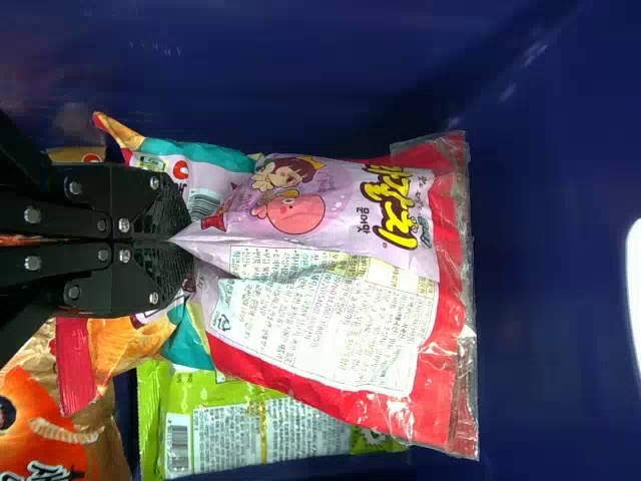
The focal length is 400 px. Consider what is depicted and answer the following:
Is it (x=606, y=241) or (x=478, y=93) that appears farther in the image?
(x=478, y=93)

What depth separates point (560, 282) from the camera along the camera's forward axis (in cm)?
21.4

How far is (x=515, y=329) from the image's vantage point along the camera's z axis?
0.243 meters

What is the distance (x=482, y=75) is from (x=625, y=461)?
0.731 ft

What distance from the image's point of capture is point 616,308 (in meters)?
0.185

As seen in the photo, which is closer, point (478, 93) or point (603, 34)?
point (603, 34)

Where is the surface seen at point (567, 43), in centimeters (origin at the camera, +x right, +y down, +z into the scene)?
(13.0, -10.5, 21.0)

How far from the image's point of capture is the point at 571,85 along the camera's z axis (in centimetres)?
20.9

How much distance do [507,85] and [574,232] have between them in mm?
106

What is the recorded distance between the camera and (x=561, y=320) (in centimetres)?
21.3

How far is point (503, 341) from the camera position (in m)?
0.252

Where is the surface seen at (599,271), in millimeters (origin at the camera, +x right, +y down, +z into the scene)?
(136, 16, 194)

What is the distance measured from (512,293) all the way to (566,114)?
10.8cm

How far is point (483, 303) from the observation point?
27.0 cm

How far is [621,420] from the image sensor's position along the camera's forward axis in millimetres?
182

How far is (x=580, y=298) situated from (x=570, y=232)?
3.4cm
